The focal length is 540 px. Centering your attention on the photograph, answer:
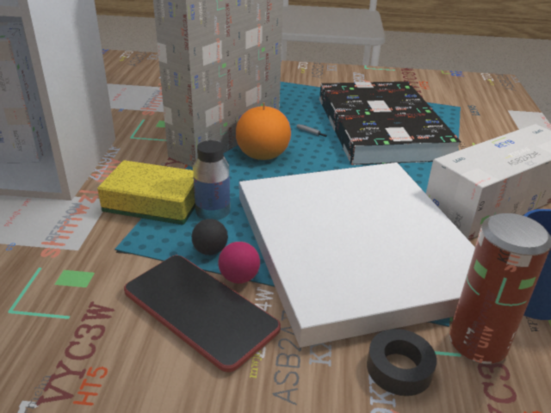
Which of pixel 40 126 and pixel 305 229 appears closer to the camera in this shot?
pixel 305 229

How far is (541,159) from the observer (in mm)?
649

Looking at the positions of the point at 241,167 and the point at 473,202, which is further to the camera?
the point at 241,167

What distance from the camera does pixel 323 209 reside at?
2.081 ft

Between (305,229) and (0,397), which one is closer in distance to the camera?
(0,397)

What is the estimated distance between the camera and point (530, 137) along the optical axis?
0.70 metres

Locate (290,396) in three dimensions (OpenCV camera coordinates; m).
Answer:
(0.013, 0.159, 0.454)

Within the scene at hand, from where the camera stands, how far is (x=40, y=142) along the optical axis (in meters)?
0.74

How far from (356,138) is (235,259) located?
32.1cm

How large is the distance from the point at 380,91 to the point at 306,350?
1.823 ft

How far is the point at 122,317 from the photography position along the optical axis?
522 millimetres

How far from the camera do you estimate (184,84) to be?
0.69 metres

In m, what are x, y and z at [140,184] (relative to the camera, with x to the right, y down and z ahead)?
(-0.161, -0.026, 0.650)

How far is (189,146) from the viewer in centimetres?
73.8

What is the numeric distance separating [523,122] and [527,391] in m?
0.57

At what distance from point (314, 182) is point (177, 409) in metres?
0.34

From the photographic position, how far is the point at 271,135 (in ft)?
2.40
